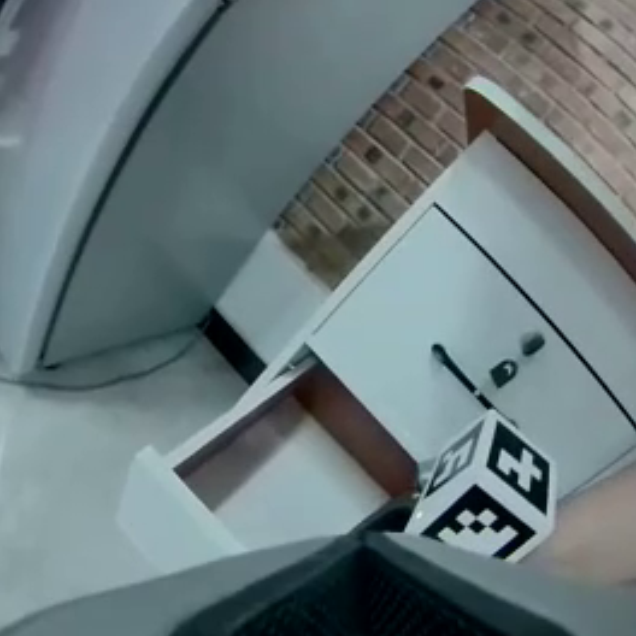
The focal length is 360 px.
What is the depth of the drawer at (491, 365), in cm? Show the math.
Real size ≈ 19.3 cm
Endpoints: (405, 448), (544, 315)
Apparent size = √((544 − 405)² + (448 − 315)²) = 192 px
Distance from the camera = focal length × real size / apparent size = 360 × 19.3 / 192 = 36.2 cm
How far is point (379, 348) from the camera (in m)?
0.365
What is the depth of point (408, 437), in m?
0.378
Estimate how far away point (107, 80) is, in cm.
30.5
